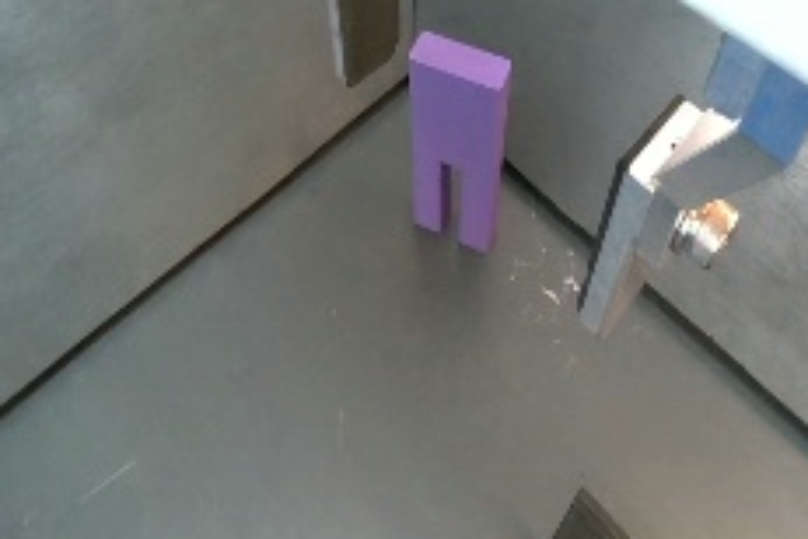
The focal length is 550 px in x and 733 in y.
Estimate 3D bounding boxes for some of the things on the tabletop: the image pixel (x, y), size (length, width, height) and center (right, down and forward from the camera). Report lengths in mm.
purple block: [456, 92]; [54, 22, 101]; [33, -49, 327] mm

